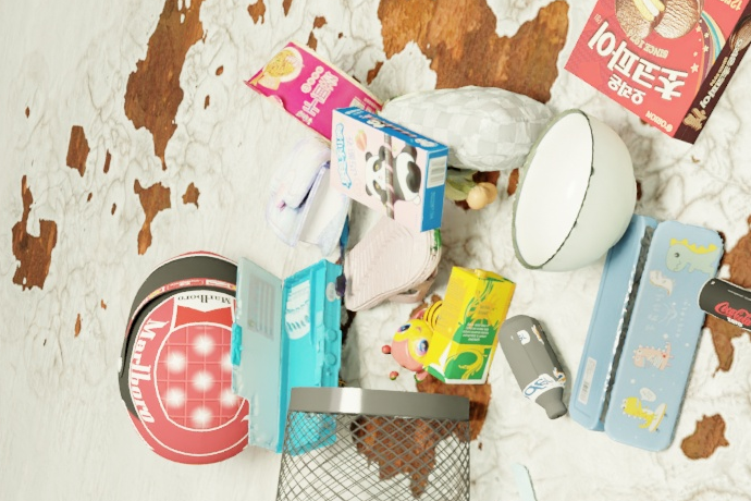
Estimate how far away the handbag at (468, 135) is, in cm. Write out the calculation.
Edge pixels: (384, 104), (538, 137)
Physical span parallel to the image plane: about 16.4 cm
Span in the image = sqrt((538 - 384)^2 + (137 - 104)^2) = 157 px
Focal length: about 1000 px
Distance = focal length * physical span / span in the image = 1000 * 16.4 / 157 = 104.5 cm
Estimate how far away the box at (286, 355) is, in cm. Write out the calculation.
Edge pixels: (310, 265), (305, 451)
Physical span parallel to the image plane: about 21.8 cm
Span in the image = sqrt((310 - 305)^2 + (451 - 265)^2) = 186 px
Distance = focal length * physical span / span in the image = 1000 * 21.8 / 186 = 117.2 cm
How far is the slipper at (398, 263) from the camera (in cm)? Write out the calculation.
Edge pixels: (344, 263), (438, 263)
Physical span parallel to the image plane: about 10.8 cm
Span in the image = 438 - 344 = 94 px
Distance = focal length * physical span / span in the image = 1000 * 10.8 / 94 = 114.9 cm
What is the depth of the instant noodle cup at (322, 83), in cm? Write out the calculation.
Edge pixels: (281, 49), (375, 113)
Physical span parallel to the image plane: about 13.4 cm
Span in the image = sqrt((375 - 281)^2 + (113 - 49)^2) = 114 px
Distance = focal length * physical span / span in the image = 1000 * 13.4 / 114 = 117.5 cm
